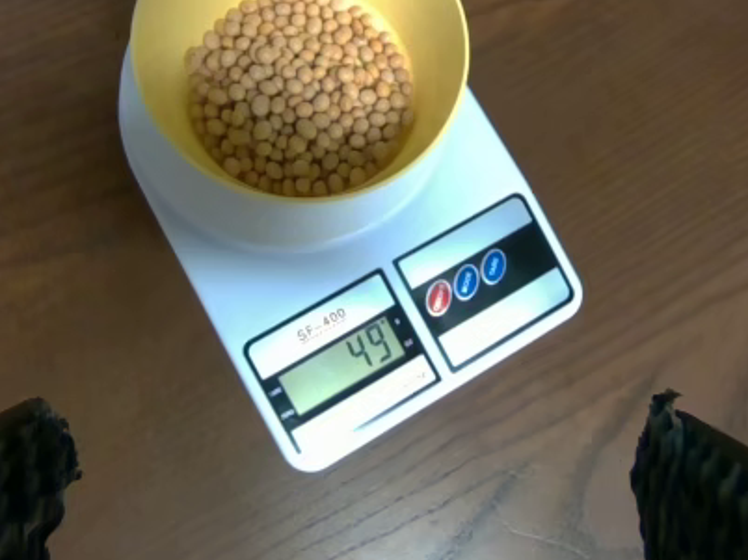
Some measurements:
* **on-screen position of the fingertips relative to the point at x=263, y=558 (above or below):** above
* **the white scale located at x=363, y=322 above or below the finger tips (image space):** above
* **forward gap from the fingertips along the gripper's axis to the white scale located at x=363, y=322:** 14.2 cm
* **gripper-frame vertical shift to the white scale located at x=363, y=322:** 7.5 cm down
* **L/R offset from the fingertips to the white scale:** 0.3 cm to the right
